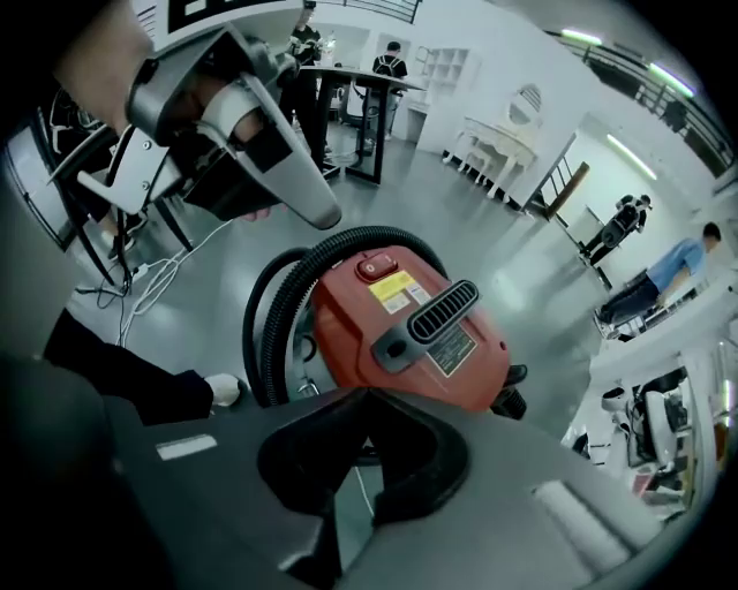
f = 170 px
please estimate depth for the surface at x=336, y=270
Its depth is about 22.1 cm.
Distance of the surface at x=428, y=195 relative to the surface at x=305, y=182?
About 159.3 cm.
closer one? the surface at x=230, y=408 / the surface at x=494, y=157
Pretty sure it's the surface at x=230, y=408.
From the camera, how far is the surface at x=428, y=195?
132.6 cm from the camera.
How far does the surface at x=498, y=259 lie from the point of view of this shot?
It's 103.1 cm away.
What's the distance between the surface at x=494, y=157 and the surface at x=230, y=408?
I'd say 309.5 cm.
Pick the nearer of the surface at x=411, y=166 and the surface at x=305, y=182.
The surface at x=305, y=182 is closer to the camera.
